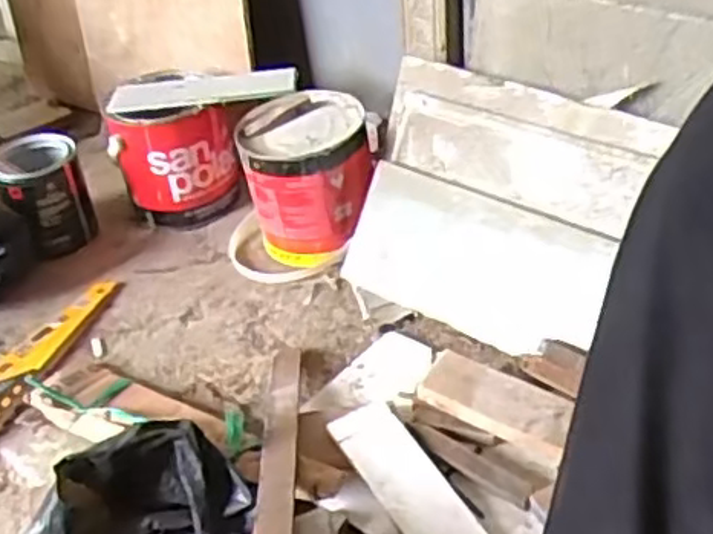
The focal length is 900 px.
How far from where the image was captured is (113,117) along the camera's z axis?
108.8cm

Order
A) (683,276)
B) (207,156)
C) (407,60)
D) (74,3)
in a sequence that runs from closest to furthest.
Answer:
(683,276), (407,60), (207,156), (74,3)

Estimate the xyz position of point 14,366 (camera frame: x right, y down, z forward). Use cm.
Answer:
(-36.4, 10.6, 96.2)

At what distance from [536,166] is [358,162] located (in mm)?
195

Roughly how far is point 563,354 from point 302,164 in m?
0.345

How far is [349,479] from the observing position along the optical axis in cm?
78.3

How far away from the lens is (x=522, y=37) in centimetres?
92.5

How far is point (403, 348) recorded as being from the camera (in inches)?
36.54

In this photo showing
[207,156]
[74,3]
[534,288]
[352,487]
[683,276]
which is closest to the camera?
[683,276]

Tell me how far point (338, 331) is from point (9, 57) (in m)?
1.082

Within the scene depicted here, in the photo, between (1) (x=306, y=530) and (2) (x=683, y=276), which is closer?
(2) (x=683, y=276)

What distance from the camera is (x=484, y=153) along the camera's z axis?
36.82 inches

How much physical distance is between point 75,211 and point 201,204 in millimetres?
151

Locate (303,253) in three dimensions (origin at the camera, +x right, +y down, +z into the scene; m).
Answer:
(-0.061, -0.016, 1.047)

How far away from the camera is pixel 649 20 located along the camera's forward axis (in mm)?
838

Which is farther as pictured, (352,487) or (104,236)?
(104,236)

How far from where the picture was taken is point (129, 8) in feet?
3.979

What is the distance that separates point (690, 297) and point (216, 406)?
625 mm

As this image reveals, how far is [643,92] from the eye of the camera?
84.9 centimetres

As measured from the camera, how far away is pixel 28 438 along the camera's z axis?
885 millimetres

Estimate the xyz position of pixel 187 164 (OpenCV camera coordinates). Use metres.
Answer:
(-0.207, -0.125, 1.103)

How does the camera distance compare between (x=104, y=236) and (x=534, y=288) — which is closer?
(x=534, y=288)

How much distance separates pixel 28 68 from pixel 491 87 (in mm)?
948
